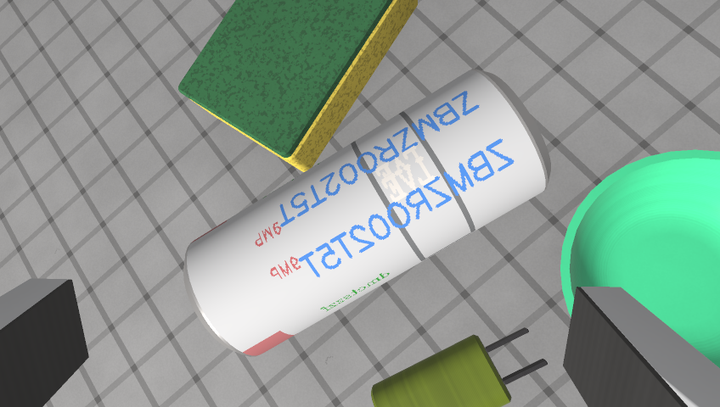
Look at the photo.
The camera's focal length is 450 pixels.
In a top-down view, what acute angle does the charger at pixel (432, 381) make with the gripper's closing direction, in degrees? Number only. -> 28
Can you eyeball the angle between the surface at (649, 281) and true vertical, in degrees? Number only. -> 90
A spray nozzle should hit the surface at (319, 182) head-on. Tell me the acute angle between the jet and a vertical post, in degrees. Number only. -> 28
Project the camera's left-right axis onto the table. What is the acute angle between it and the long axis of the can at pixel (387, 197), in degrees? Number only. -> 29
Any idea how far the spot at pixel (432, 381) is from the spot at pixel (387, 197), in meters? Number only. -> 0.073
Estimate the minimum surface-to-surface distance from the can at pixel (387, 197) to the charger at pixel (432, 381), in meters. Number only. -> 0.033
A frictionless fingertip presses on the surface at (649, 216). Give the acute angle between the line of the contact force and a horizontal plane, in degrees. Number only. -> 66
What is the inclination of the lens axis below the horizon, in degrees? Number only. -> 73
